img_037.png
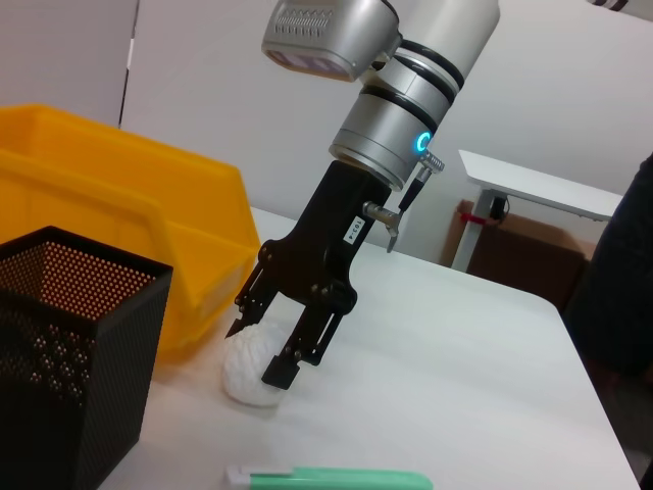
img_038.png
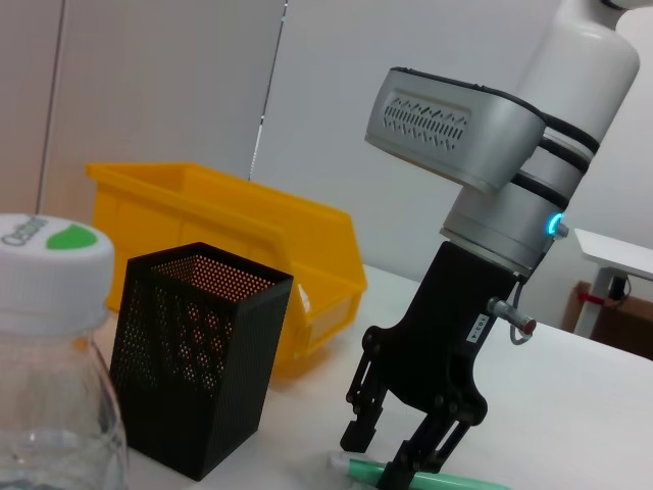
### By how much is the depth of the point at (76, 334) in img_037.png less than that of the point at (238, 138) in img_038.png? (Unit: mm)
626 mm

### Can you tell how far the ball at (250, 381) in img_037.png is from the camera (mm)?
406 mm

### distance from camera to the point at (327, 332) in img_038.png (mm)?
519 mm

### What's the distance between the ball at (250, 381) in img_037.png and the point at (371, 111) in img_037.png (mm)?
193 mm

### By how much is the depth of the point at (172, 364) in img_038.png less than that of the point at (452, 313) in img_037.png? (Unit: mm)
314 mm

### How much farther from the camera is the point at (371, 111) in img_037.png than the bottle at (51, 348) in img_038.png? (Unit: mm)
267 mm

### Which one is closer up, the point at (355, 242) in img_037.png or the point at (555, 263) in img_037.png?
The point at (355, 242) in img_037.png

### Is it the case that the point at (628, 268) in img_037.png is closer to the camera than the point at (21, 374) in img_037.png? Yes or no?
No

